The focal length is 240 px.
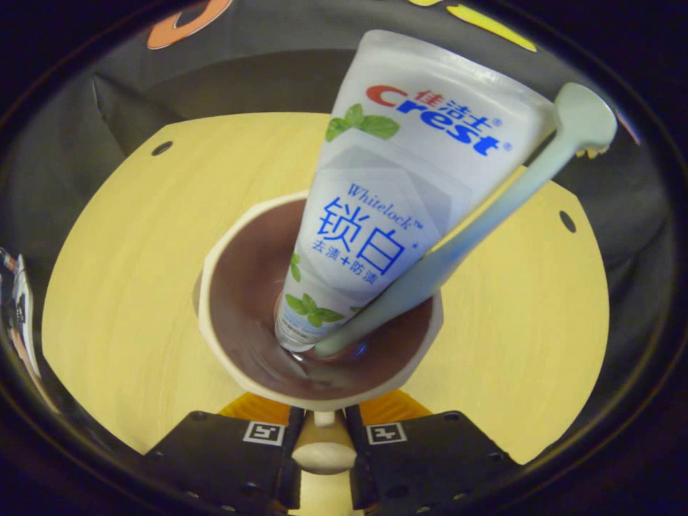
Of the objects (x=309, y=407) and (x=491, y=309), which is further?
(x=491, y=309)

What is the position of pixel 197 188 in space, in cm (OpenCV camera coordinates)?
(-17.0, -9.5, 21.8)

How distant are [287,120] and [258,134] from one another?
0.186ft

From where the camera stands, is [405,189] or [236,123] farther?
[236,123]

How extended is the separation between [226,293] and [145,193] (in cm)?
30.1

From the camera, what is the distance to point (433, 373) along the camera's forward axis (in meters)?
0.15

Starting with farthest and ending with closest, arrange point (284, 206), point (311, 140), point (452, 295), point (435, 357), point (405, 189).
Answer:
point (311, 140) → point (452, 295) → point (435, 357) → point (284, 206) → point (405, 189)

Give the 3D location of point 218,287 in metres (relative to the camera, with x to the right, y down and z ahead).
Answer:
(-0.043, 0.011, 0.069)

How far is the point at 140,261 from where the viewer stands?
6.90 inches

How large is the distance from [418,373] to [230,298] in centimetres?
14.8

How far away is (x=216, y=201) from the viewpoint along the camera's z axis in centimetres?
20.9

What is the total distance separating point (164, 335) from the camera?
0.15m

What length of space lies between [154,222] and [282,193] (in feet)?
0.53

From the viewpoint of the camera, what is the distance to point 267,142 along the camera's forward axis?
255 mm

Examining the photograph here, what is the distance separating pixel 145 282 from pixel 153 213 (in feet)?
0.34

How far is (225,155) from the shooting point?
244mm

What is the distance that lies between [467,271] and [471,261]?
1.3 centimetres

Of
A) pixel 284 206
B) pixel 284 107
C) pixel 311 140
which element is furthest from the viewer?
pixel 284 107

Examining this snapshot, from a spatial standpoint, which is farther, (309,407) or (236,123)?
(236,123)

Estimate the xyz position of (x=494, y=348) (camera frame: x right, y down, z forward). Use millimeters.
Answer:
(136, 89, 156)

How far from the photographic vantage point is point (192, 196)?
0.698ft

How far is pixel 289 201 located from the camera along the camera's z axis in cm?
7.6

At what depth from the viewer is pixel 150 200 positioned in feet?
0.69
